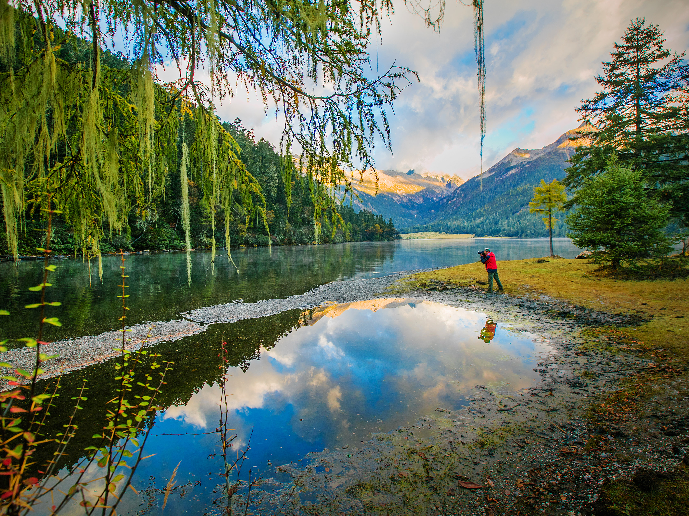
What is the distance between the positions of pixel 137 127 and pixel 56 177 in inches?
34.1

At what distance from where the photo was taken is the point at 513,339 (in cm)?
901

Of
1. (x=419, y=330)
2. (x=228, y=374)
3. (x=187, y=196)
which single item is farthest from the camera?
(x=419, y=330)

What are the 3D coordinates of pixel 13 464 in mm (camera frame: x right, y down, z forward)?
(-4540, 2829, 3935)

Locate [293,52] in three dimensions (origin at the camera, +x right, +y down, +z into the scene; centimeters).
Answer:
(-52, -206, 295)

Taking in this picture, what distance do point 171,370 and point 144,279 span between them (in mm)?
17252

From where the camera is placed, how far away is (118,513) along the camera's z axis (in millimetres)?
3488

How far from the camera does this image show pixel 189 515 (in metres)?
3.50

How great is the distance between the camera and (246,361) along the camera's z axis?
25.6ft

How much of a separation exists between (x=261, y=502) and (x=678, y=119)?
27.9 metres

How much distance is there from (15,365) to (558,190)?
39807 mm

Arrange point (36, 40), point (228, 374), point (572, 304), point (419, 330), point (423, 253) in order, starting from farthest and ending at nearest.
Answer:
point (423, 253) → point (572, 304) → point (419, 330) → point (228, 374) → point (36, 40)

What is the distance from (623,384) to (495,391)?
7.89 ft

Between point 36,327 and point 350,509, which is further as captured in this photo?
point 36,327

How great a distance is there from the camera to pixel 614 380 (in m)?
6.10

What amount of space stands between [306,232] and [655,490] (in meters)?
70.9

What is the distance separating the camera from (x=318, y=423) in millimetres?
5211

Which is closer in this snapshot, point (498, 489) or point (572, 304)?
point (498, 489)

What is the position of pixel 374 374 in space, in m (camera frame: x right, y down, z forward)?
(0.70, 2.73, 6.93)

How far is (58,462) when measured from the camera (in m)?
4.42

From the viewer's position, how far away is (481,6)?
2.56m

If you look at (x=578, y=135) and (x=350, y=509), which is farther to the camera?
(x=578, y=135)

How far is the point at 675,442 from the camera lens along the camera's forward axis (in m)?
4.15
